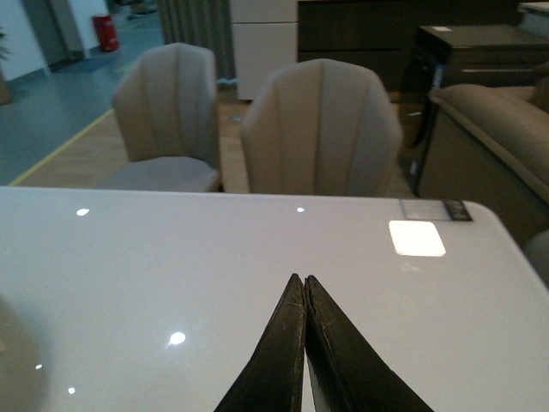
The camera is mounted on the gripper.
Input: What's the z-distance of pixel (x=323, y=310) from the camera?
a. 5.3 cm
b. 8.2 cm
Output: b
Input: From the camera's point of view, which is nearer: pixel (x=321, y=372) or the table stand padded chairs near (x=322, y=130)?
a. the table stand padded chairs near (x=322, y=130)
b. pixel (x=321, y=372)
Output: b
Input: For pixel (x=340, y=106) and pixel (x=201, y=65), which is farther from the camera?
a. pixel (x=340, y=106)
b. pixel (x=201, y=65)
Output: b
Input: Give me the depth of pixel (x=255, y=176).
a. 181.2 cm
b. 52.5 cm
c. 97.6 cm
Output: c
